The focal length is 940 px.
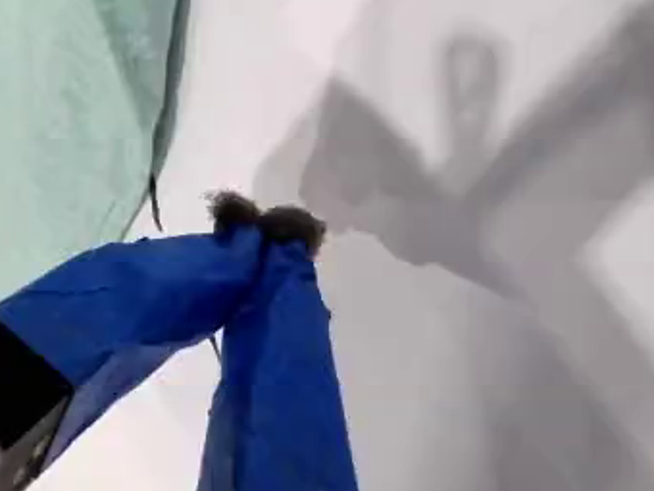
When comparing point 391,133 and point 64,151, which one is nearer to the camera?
point 391,133

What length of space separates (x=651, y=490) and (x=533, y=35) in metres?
0.070

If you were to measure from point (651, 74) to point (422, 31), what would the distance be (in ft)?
0.115

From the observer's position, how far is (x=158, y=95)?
185 millimetres

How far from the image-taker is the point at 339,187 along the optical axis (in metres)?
0.167

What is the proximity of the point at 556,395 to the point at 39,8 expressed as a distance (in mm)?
130

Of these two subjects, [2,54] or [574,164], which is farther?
[2,54]

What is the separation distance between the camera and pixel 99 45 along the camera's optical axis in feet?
0.624

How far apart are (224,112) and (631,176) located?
0.248 feet

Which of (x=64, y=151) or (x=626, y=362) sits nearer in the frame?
(x=626, y=362)

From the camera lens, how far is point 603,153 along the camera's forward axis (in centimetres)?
13.9

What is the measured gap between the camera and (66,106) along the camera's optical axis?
0.663 feet

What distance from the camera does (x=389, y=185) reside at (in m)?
0.161

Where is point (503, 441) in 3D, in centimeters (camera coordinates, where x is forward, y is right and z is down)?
(16.1, 3.0, 3.3)

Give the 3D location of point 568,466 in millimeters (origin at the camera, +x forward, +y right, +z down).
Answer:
(155, 39, 36)

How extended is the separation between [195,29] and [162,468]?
10.2 centimetres

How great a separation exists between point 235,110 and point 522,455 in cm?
8.0

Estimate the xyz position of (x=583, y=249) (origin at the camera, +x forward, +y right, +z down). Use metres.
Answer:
(0.144, 0.038, 0.001)

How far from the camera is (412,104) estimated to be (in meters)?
0.155

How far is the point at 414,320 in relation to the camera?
0.542ft

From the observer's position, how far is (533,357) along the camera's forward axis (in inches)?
6.04
